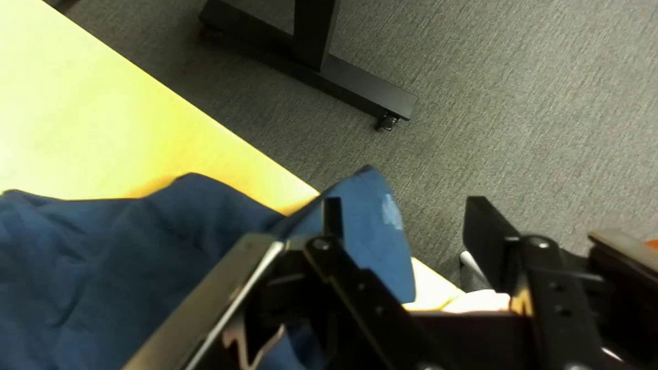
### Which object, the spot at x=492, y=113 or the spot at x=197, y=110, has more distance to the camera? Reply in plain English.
Depth comparison of the spot at x=492, y=113 and the spot at x=197, y=110: the farther is the spot at x=492, y=113.

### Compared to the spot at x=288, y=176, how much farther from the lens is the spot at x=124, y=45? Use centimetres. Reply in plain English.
The distance from the camera to the spot at x=124, y=45 minus the distance to the spot at x=288, y=176 comes out to 76.1cm.

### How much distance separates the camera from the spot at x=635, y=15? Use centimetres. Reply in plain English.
The distance from the camera to the spot at x=635, y=15 is 123.2cm.

